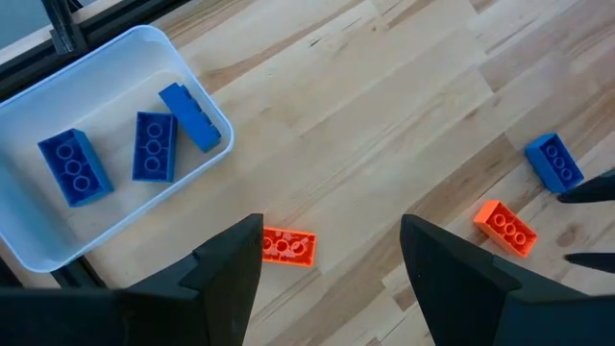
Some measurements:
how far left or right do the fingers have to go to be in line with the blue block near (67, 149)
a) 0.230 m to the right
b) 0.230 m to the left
b
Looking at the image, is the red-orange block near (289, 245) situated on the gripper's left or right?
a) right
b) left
b
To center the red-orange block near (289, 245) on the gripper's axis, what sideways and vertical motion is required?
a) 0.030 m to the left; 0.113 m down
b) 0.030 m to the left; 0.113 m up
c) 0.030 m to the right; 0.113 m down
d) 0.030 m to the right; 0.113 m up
a
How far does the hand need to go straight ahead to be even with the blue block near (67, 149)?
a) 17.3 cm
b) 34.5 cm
a
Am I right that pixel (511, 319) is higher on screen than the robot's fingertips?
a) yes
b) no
b
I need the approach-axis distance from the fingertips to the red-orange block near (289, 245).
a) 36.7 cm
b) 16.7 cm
b
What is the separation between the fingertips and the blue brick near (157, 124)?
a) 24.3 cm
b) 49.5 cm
a
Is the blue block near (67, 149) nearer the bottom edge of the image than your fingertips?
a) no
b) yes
a
